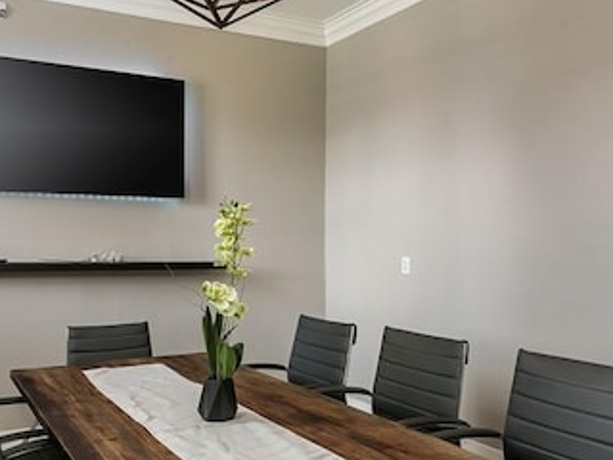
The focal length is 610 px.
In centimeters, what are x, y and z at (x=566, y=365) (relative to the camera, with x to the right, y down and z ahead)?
(84, 45, 213)

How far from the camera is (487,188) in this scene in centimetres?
363

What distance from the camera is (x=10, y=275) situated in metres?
3.62

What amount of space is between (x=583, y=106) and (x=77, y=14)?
3.04m

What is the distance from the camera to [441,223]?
3.90 m

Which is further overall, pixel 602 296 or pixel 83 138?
pixel 83 138

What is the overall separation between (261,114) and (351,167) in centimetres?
79

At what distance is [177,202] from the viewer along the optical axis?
4280mm

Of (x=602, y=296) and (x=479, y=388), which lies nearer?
(x=602, y=296)

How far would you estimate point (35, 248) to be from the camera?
373cm

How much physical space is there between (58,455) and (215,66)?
297 centimetres

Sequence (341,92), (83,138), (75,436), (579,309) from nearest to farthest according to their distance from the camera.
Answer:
(75,436) → (579,309) → (83,138) → (341,92)

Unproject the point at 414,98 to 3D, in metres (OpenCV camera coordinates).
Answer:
(0.69, -0.85, 4.13)

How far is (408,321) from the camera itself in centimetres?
409

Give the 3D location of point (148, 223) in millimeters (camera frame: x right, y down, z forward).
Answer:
(-1099, -46, 4154)

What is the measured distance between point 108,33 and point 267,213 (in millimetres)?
1687

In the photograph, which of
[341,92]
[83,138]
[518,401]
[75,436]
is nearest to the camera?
[75,436]

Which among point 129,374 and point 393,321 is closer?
point 129,374

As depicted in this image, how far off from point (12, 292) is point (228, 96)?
6.71ft

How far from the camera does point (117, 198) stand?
4.03m

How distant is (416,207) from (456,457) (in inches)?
97.4

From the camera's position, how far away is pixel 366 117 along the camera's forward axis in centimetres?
454

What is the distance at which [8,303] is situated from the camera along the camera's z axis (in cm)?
364
